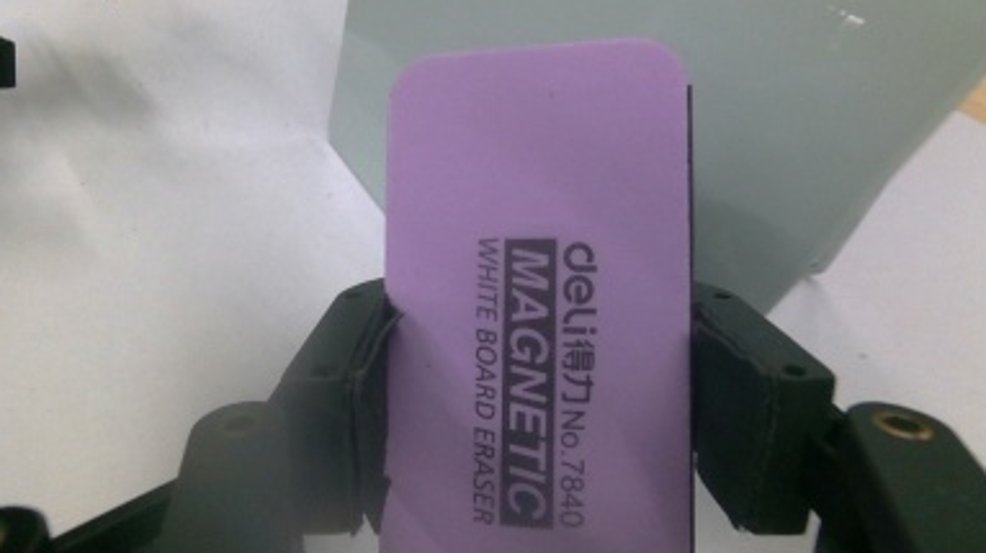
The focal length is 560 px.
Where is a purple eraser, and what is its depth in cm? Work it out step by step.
Position in the image: (539, 171)
Edge pixels: (405, 317), (688, 317)
Span in pixels = 688 - 405 = 283 px
Physical span ≈ 3.9 cm
Distance = focal length · physical span / span in pixels = 560 · 3.9 / 283 = 7.7 cm
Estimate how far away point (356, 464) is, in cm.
6.9
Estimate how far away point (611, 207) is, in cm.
7.8
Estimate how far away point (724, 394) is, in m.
0.071
